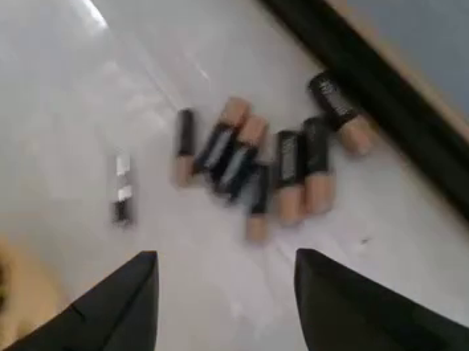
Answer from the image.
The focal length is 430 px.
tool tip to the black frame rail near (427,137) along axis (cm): 11
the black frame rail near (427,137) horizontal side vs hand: right
